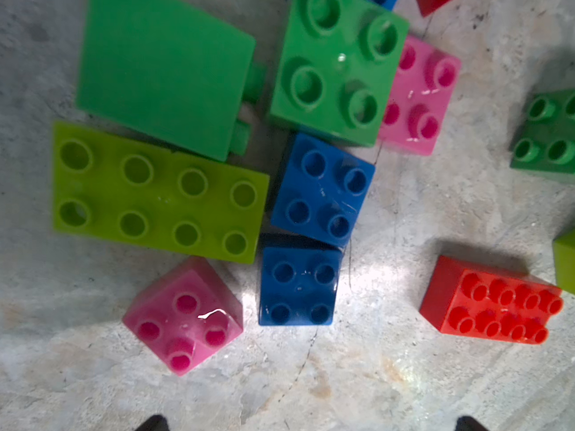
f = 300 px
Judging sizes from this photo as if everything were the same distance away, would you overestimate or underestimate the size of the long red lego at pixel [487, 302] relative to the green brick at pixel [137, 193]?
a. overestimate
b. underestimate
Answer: b
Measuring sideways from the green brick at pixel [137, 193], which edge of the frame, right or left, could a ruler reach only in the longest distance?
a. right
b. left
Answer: a
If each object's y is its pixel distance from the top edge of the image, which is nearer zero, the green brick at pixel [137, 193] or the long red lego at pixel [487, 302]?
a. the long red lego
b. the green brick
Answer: b
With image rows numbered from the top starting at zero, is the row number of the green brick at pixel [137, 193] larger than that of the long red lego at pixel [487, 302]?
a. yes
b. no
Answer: b
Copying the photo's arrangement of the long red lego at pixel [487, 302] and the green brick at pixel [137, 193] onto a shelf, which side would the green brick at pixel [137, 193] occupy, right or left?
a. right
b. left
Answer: b
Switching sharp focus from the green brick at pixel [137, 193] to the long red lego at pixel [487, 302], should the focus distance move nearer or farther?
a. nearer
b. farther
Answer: b
